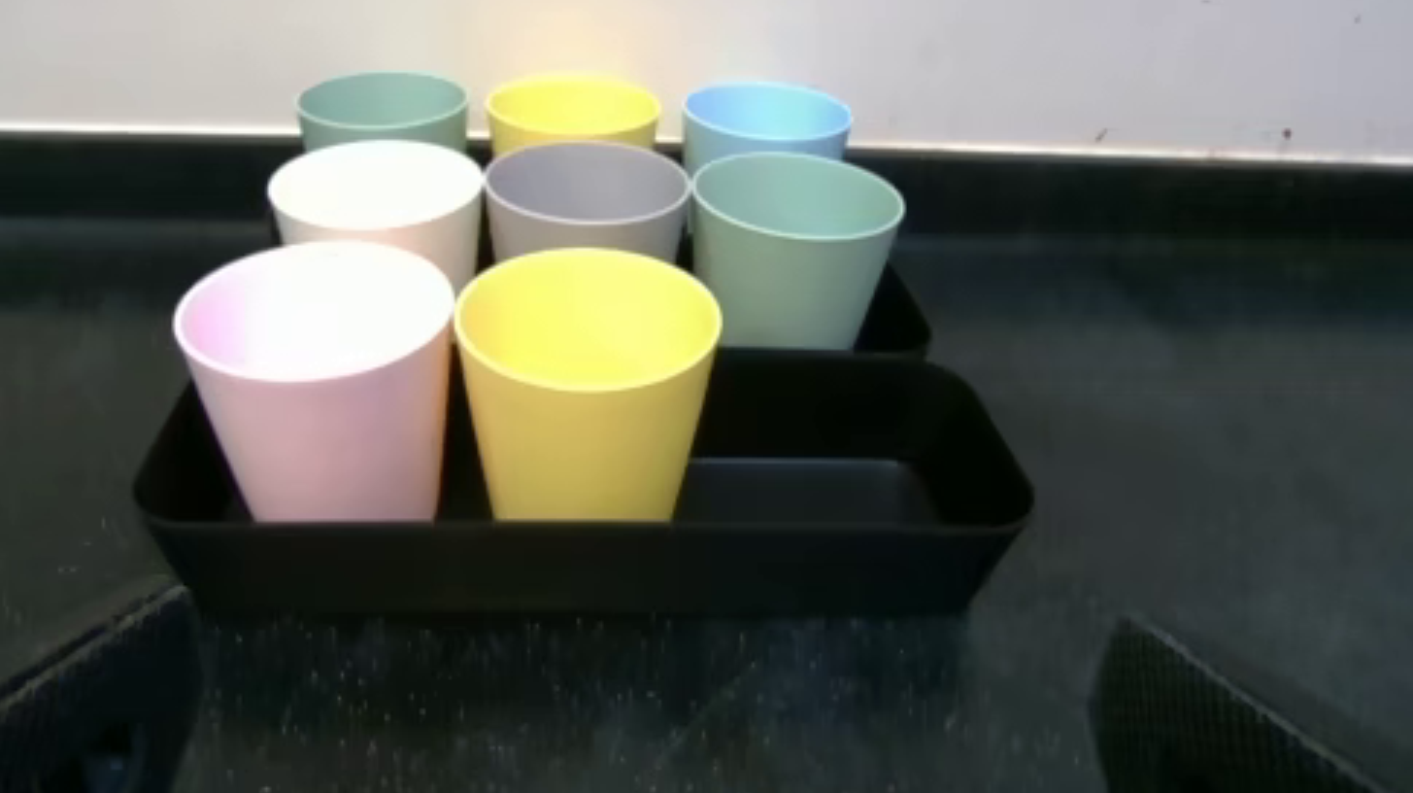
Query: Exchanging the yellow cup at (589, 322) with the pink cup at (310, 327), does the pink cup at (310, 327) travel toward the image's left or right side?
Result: right
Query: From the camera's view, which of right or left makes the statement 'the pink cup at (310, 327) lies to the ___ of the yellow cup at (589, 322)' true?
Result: left
